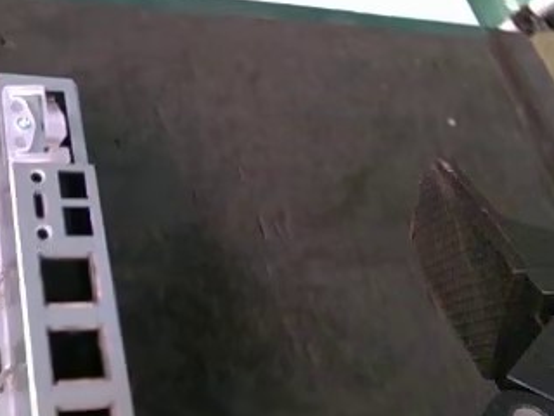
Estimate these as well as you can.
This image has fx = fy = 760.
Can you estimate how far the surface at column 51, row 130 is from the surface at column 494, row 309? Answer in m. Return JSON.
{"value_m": 0.142}

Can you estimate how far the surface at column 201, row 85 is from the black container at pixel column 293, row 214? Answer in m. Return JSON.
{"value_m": 0.059}

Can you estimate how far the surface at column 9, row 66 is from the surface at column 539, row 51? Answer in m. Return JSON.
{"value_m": 0.274}

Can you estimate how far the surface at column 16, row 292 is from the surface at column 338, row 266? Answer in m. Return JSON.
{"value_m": 0.129}

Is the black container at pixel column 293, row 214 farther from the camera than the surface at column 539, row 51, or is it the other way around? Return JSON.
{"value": "surface at column 539, row 51"}

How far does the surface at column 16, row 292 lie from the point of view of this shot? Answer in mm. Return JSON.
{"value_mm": 194}

